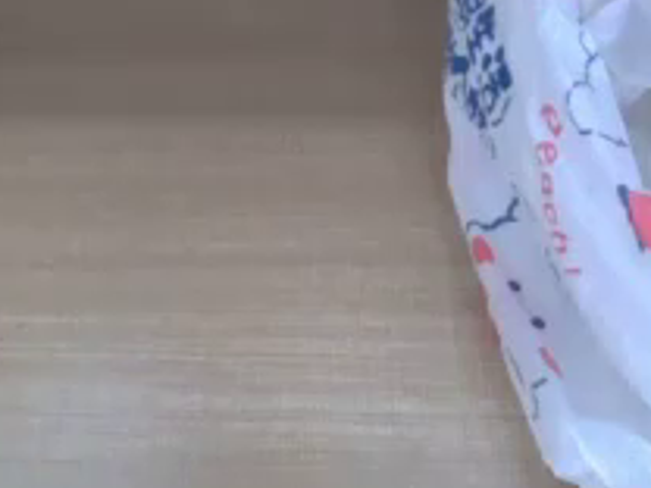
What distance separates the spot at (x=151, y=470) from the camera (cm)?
44.4
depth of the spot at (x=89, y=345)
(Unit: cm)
48.5
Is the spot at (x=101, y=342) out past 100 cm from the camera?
no
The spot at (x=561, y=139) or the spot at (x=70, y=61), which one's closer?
spot at (x=561, y=139)
